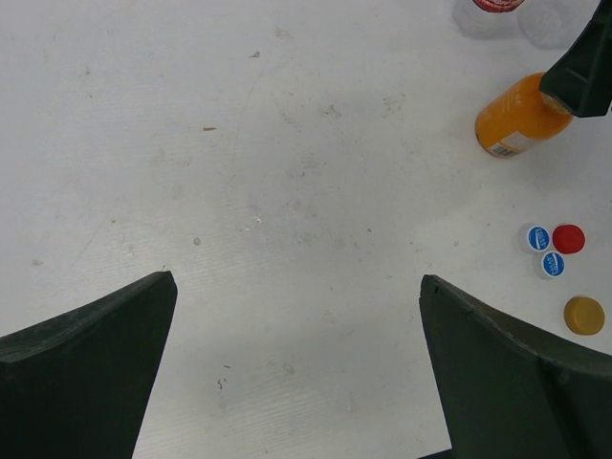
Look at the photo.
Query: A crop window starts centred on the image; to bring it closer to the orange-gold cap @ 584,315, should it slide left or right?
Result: Right
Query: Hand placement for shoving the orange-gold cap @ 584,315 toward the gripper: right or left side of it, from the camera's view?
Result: Right
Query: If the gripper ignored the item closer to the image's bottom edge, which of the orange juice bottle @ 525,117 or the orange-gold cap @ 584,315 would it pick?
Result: The orange juice bottle
